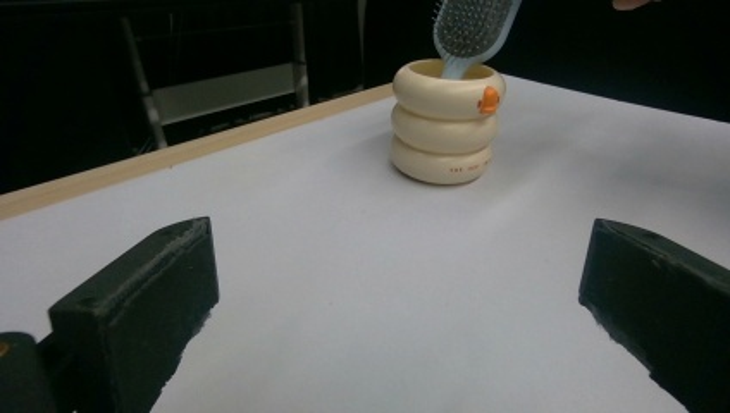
Q1. depth from camera for point (470, 162)
A1. 34.7 centimetres.

Q2. Camera-to-point (562, 240) range?
A2. 30.2 centimetres.

Q3. Which is farther away in this picture, point (367, 319) or point (692, 331)?
A3. Point (367, 319).

Q4. Is distance camera to point (591, 186) smaller than 22 centimetres? Yes or no?
A4. No.

Q5. Check: point (393, 281) nearer than 10 centimetres to camera? Yes or no?
A5. No.

